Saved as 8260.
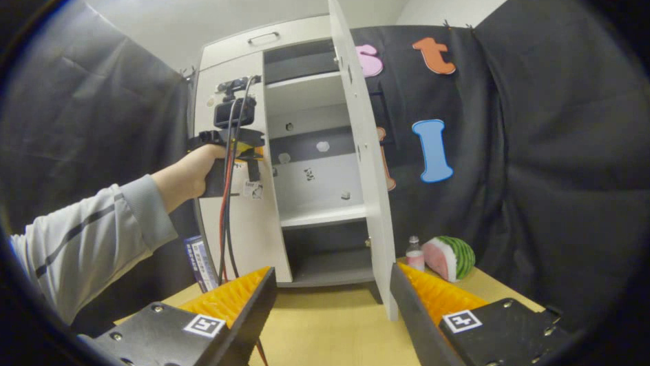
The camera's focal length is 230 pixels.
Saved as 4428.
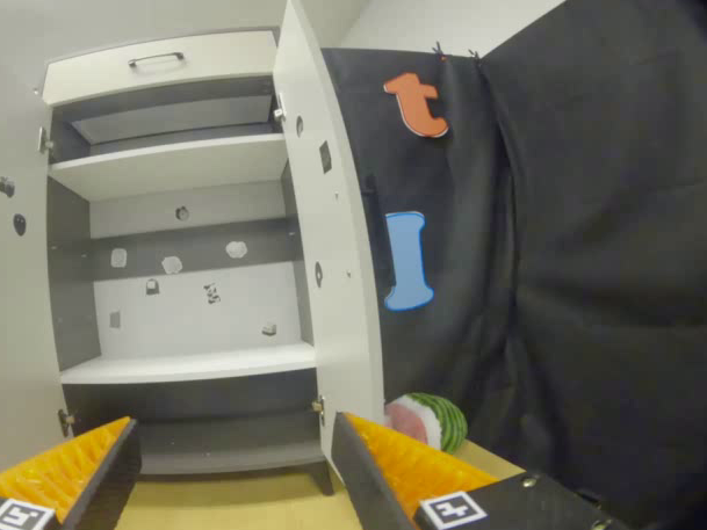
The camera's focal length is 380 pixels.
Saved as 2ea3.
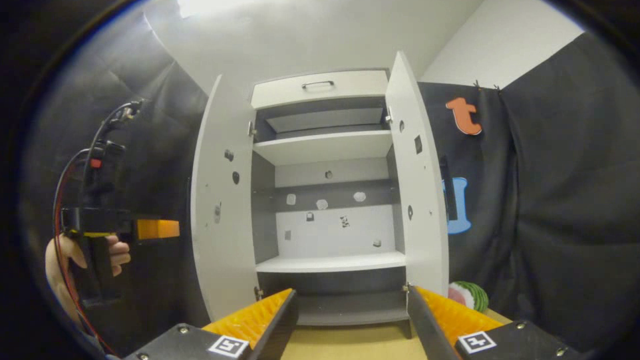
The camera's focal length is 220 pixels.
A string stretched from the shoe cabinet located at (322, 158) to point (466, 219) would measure 0.739 m.
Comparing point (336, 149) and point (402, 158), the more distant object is point (336, 149).
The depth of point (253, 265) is 0.563 m.
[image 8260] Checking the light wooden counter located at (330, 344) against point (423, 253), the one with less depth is the light wooden counter located at (330, 344).
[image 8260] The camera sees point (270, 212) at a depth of 0.535 m.
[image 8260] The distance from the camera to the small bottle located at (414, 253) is 0.659 m.
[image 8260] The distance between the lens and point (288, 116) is 0.807 m.
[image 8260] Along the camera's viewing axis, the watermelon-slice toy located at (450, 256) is 0.594 m out.
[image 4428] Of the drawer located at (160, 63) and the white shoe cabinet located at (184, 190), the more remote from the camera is the white shoe cabinet.
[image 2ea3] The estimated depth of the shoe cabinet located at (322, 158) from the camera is 0.844 m.
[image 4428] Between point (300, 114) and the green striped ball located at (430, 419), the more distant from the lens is the green striped ball located at (430, 419).
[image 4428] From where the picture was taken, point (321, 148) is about 0.445 m away.
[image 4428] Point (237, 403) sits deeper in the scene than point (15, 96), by 0.498 m.
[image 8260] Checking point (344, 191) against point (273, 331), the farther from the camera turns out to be point (344, 191).
